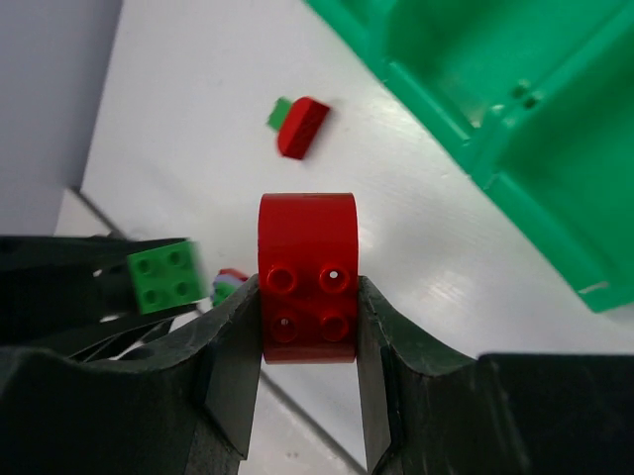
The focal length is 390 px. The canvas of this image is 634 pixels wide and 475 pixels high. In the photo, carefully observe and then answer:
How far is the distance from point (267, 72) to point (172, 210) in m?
0.232

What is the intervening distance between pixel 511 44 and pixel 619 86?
0.255ft

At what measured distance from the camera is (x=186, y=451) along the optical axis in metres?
0.070

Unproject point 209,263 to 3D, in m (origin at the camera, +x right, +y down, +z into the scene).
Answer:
(-0.146, 0.036, 0.492)

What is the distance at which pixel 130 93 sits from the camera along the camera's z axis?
600mm

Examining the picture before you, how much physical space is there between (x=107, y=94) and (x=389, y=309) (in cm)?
70.7

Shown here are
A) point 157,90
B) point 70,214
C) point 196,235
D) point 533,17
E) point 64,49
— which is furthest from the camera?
point 70,214

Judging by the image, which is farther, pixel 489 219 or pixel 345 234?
pixel 489 219

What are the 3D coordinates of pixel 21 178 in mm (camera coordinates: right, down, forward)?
(-529, -99, 670)

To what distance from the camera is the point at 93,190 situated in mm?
672

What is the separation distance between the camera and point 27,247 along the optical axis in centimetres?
18.9

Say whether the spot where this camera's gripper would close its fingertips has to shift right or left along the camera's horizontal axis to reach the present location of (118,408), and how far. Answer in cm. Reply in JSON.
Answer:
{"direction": "left", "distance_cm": 2.1}

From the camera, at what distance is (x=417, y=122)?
33.1 centimetres

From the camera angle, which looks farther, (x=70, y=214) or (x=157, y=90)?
(x=70, y=214)

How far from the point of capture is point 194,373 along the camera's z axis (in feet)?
0.227

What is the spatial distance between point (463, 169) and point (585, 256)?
95 millimetres

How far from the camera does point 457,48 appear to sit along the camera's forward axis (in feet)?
1.005

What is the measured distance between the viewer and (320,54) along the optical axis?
1.273ft

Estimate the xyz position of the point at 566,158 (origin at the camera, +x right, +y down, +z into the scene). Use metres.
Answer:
(0.167, -0.053, 0.266)

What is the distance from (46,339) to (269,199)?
14.4 cm

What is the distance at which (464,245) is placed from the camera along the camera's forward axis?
0.310m

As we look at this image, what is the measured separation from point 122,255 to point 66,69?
0.617m

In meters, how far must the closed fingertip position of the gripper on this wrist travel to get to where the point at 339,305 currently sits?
0.024

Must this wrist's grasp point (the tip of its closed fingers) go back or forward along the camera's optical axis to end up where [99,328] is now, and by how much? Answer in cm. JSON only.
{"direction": "forward", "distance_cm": 4.3}

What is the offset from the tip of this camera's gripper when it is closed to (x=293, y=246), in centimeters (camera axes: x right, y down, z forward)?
(-0.5, -1.5, -2.5)

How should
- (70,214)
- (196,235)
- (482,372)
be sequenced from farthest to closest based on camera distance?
1. (70,214)
2. (196,235)
3. (482,372)

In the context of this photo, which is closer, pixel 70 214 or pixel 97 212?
pixel 97 212
